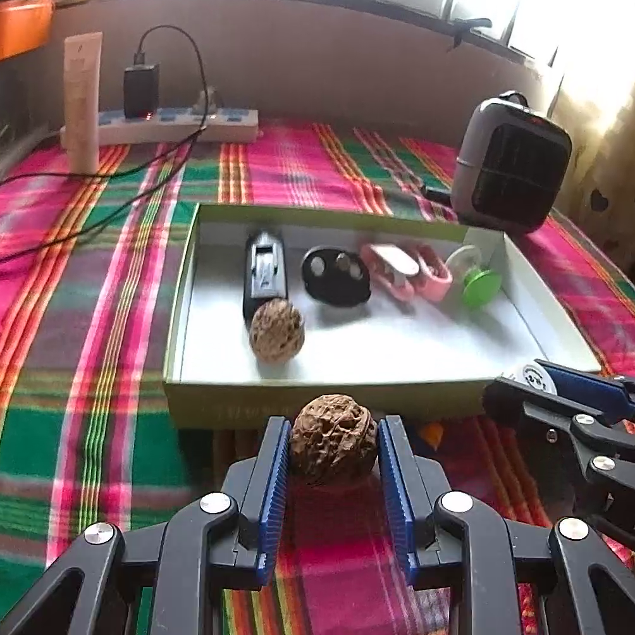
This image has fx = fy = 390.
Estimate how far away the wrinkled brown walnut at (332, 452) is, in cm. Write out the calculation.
Physical size ≈ 2.7 cm
Opposite edges: (332, 394), (332, 484)
Apparent size = 484 − 394 = 90 px
Depth = focal length × physical size / apparent size = 390 × 2.7 / 90 = 11.7 cm
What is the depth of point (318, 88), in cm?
53.4
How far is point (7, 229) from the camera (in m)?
0.23
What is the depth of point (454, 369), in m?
0.22
